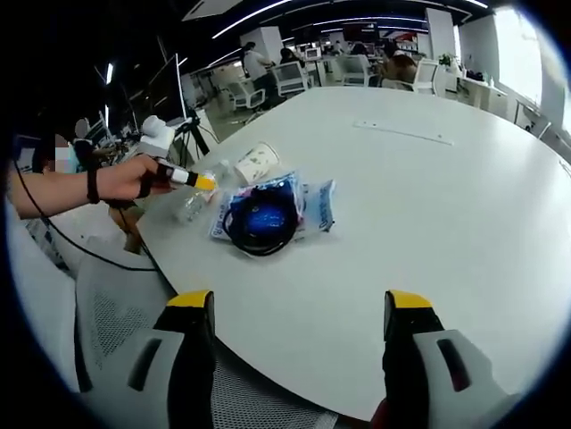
### how long is the thing, the cup
Measure in m. Reply in plain English.
It comes to about 0.090 metres.

